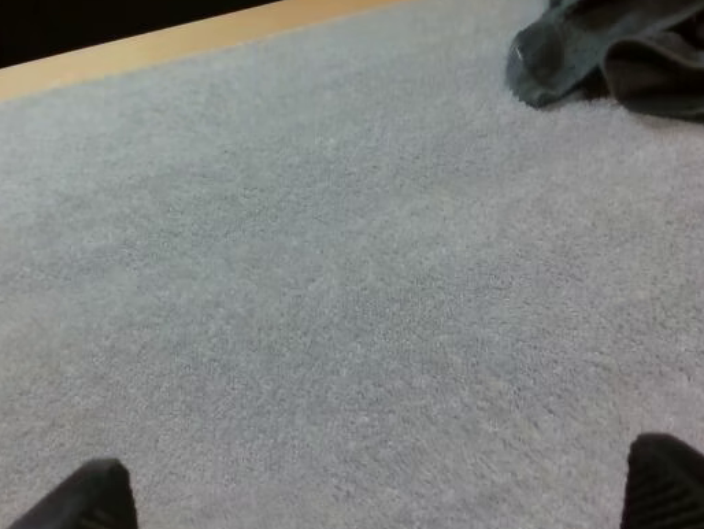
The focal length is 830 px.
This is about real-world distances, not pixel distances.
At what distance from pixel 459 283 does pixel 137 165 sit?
23.3 cm

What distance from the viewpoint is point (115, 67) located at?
63.6 cm

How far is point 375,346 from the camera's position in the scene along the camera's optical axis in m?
0.414

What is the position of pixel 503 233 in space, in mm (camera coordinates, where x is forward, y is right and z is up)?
(463, 84, 17)

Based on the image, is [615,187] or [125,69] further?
[125,69]

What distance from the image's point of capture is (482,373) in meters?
0.394

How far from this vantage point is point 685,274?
0.427 metres

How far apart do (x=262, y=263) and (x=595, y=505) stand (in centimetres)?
22.0

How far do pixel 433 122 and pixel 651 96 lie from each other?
0.134 metres

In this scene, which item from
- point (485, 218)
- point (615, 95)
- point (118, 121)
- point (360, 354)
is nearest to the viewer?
point (360, 354)

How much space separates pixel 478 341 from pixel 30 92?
403 millimetres

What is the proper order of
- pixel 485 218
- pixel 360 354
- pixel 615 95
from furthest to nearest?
pixel 615 95 → pixel 485 218 → pixel 360 354

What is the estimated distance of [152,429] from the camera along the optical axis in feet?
1.279

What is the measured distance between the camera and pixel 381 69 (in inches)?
23.44

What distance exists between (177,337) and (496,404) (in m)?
0.167

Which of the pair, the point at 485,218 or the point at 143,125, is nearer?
the point at 485,218

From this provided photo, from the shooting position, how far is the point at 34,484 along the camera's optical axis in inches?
14.70

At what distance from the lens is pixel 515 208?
1.564ft

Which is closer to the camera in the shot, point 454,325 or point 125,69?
point 454,325

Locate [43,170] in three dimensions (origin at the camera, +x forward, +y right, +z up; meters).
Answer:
(0.549, -0.202, 0.061)

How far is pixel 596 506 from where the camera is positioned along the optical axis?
33.9 cm

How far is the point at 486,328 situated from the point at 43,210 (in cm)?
28.6

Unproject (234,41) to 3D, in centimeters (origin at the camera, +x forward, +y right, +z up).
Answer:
(64.6, -8.9, 16.9)
